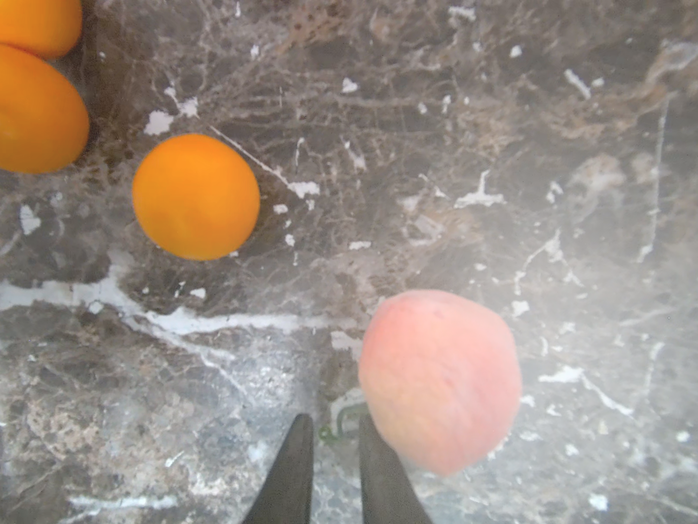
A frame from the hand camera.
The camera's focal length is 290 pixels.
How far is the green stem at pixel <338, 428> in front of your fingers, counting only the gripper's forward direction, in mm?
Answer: 8
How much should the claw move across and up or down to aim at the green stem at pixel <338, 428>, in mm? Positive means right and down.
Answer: (0, 11)
